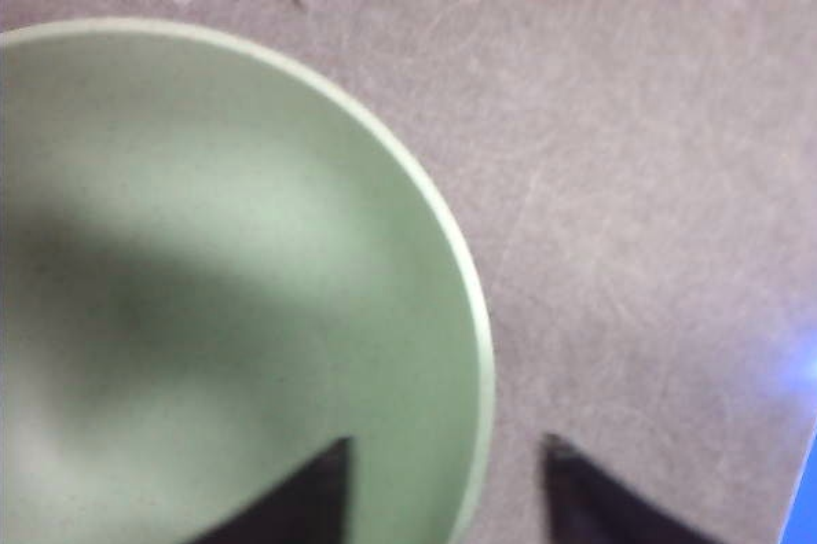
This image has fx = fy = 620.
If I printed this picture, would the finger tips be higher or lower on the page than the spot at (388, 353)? Lower.
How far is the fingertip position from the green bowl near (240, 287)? 0.116m.
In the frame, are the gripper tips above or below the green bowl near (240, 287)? Below.
